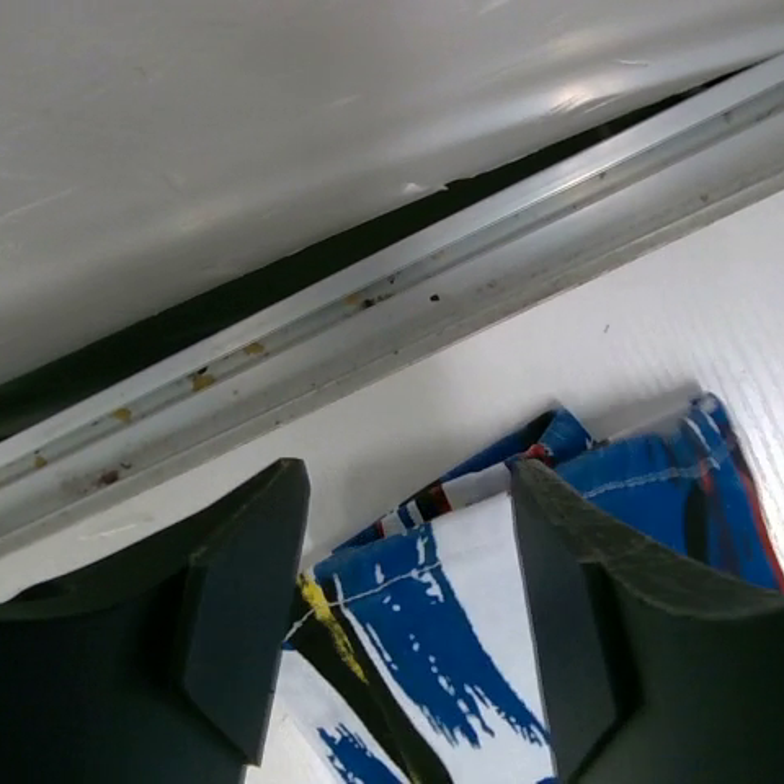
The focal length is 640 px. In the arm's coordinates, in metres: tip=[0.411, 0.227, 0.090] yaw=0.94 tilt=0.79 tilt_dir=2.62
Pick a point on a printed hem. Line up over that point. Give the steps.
Printed hem: at (443, 605)
Spot straight below the gripper: (436, 425)
Offset right in the picture ≈ 0.003 m
Offset up in the picture ≈ -0.060 m
Picture right, in the arm's axes = (cos(yaw), sin(yaw)) = (cos(0.94), sin(0.94)) = (0.590, 0.808)
Picture up, in the arm's axes = (-sin(yaw), cos(yaw)) = (-0.808, 0.590)
Move = offset right × picture right + offset up × picture up = 0.003 × (0.590, 0.808) + (-0.060) × (-0.808, 0.590) = (0.050, -0.033) m
New position = tip + move = (0.411, 0.227) + (0.050, -0.033) = (0.461, 0.194) m
Length of the move = √(0.050² + (-0.033)²) = 0.060 m
Lined up already (within 0.02 m)? 0.060 ≥ 0.02, so no
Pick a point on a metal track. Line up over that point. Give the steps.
Metal track: at (443, 262)
Spot straight below the gripper: (436, 425)
Offset right in the picture ≈ -0.002 m
Offset up in the picture ≈ 0.060 m
Picture right, in the arm's axes = (cos(yaw), sin(yaw)) = (cos(0.94), sin(0.94)) = (0.590, 0.808)
Picture up, in the arm's axes = (-sin(yaw), cos(yaw)) = (-0.808, 0.590)
Move = offset right × picture right + offset up × picture up = -0.002 × (0.590, 0.808) + 0.060 × (-0.808, 0.590) = (-0.050, 0.034) m
New position = tip + move = (0.411, 0.227) + (-0.050, 0.034) = (0.361, 0.261) m
Length of the move = √((-0.050)² + 0.034²) = 0.060 m
Lined up already (within 0.02 m)? 0.060 ≥ 0.02, so no
